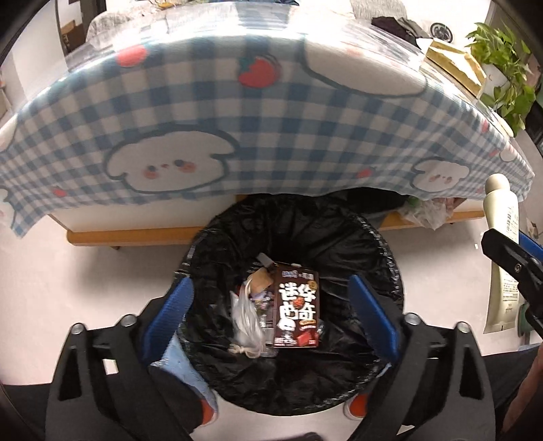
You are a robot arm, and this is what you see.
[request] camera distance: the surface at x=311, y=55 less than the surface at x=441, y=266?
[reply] yes
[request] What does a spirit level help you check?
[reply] Whether a surface is level
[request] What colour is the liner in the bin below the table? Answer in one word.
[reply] Black
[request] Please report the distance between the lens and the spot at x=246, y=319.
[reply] about 13 in
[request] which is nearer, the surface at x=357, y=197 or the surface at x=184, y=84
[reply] the surface at x=184, y=84
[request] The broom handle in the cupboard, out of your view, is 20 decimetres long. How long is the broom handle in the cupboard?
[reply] The broom handle is 20 decimetres long.
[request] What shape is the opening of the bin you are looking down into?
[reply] Roughly round
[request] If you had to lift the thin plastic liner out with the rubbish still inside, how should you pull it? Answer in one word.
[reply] Slowly
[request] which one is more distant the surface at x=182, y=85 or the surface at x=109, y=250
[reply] the surface at x=109, y=250
